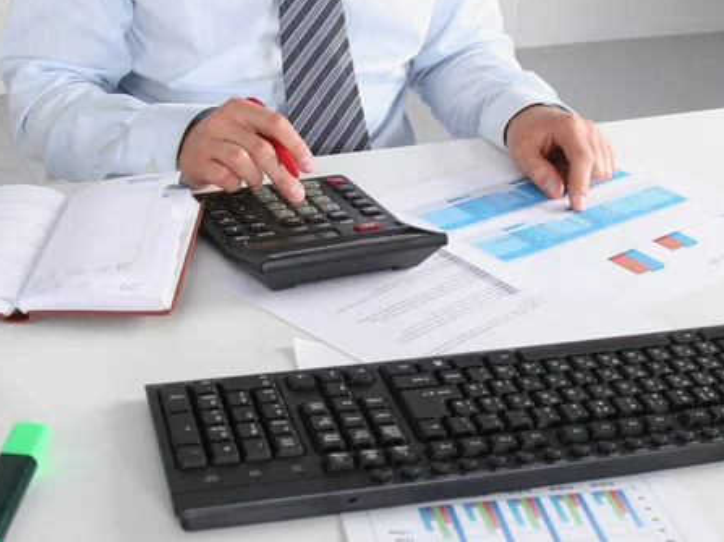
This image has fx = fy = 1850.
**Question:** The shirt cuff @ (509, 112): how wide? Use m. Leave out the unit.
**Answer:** 0.07

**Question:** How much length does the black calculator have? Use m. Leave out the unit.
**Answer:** 0.19

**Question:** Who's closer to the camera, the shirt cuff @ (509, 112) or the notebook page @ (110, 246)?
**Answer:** notebook page

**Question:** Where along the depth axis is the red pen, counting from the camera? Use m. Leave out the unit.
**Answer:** 1.53

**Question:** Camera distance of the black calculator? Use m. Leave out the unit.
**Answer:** 1.46

